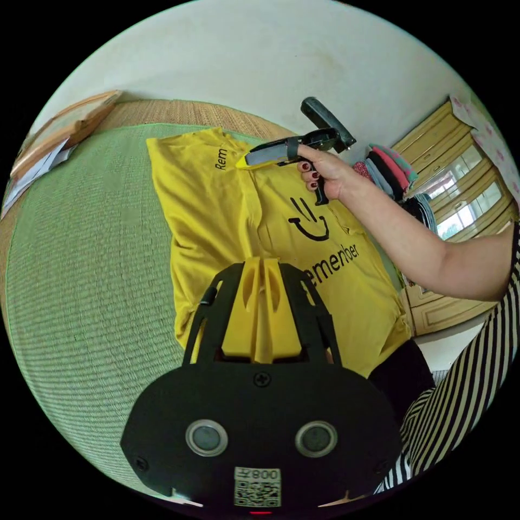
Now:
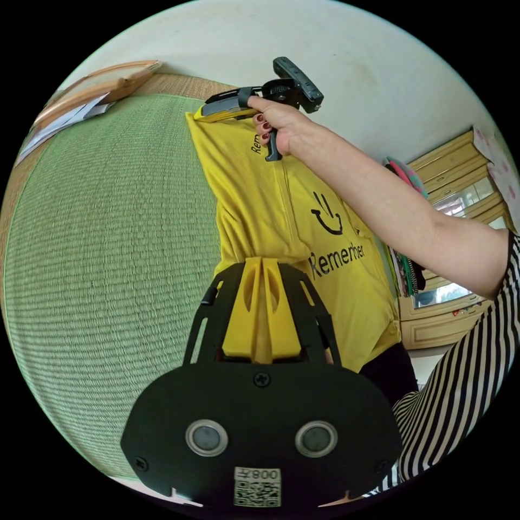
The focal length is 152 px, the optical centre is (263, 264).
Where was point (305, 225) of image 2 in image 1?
[281, 237]
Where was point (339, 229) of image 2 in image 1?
[325, 233]
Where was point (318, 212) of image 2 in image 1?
[297, 220]
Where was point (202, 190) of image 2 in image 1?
[161, 225]
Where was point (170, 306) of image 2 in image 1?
[143, 350]
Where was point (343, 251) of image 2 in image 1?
[331, 258]
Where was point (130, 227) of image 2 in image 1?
[98, 276]
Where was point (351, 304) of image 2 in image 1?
[347, 313]
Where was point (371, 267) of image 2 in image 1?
[368, 266]
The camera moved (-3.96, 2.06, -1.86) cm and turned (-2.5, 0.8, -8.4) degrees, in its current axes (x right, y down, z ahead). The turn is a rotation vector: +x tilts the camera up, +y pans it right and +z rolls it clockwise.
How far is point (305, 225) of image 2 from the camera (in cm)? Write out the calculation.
Match in image 1: (281, 237)
Lens distortion: small
With the camera's turn undone = (281, 237) rotated by (2.5, -0.8, 8.4) degrees = (283, 233)
Shift in x = 283 - 305 = -22 px
Pixels from centre = 283 - 263 = 20 px
Depth = (focal length * move right - pixels from centre * move ahead) / shift = (152 * (-3.96) - 20 * (-1.86)) / (-22) = (-601.92 - (-37.2)) / (-22) = -564.72 / (-22) = 25.7 cm
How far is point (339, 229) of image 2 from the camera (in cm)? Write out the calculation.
Match in image 1: (325, 233)
Lens distortion: too large to triangulate
Depth ~ 31.6 cm
